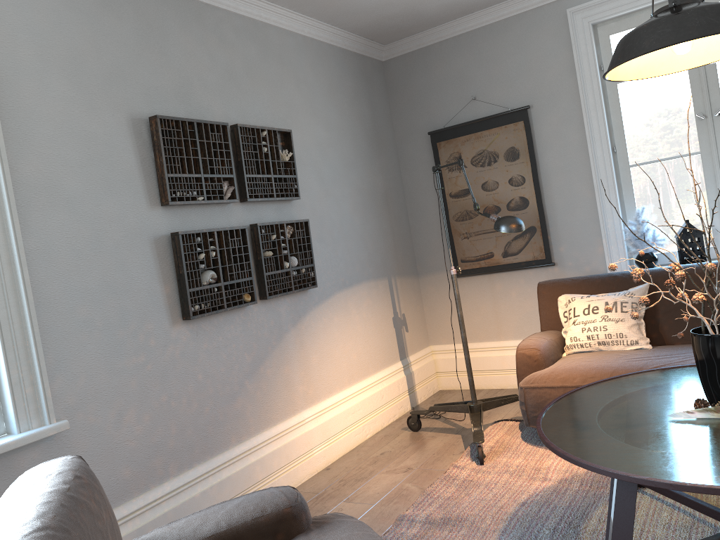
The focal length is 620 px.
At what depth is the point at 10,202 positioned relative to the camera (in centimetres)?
228

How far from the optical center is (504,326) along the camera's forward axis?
4.67 meters

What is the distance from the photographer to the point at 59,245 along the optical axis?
8.06 ft

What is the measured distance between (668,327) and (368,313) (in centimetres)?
186

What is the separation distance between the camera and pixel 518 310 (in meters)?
4.60

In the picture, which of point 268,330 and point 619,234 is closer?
point 268,330

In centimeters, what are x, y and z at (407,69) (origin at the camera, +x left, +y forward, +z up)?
(-37, 485, 153)

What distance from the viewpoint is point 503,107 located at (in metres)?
4.49

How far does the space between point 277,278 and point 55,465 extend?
190 cm

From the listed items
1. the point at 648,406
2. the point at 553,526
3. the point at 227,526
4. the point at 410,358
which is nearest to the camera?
the point at 227,526

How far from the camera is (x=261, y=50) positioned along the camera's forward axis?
3.68m

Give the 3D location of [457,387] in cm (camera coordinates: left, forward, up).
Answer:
(-76, 489, -95)

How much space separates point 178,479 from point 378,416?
1677mm

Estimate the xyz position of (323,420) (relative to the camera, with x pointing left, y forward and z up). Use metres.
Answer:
(0.22, 3.68, -0.91)

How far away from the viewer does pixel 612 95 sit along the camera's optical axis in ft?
13.6

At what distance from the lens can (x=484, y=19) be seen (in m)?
4.45

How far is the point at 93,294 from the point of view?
256 cm

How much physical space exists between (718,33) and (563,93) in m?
2.54

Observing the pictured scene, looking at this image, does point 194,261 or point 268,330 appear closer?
point 194,261

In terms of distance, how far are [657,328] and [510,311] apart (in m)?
1.26

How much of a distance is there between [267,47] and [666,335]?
9.32 ft

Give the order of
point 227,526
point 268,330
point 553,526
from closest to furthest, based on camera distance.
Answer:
point 227,526, point 553,526, point 268,330

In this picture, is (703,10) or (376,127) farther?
(376,127)
